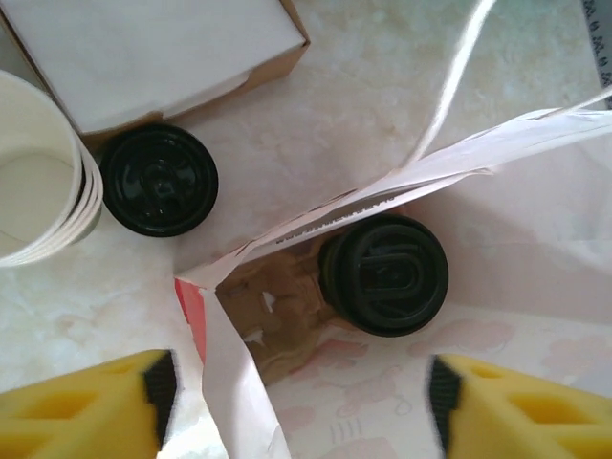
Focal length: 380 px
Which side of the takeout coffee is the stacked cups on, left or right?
Left
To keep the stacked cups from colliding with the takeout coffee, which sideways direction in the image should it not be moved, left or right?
Right
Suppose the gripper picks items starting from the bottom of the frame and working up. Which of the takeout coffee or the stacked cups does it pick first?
The takeout coffee
